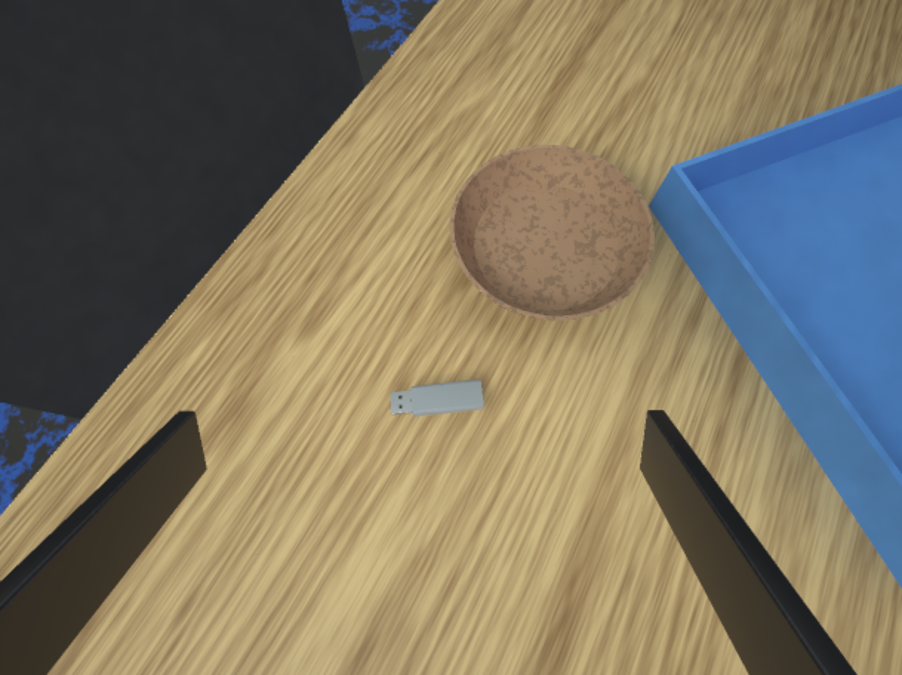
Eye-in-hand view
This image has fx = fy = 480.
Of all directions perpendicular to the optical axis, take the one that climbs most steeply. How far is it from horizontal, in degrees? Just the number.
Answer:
19
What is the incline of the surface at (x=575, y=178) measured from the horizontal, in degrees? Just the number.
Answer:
57
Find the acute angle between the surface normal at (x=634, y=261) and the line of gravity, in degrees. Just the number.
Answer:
62
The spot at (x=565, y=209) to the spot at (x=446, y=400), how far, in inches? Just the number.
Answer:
6
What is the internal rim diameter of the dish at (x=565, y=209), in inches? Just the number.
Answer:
5
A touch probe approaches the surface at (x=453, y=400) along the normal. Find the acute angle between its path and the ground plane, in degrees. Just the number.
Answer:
88
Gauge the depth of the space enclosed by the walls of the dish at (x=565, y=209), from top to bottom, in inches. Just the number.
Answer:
1
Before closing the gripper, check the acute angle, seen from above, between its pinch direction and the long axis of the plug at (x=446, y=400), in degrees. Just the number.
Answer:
6
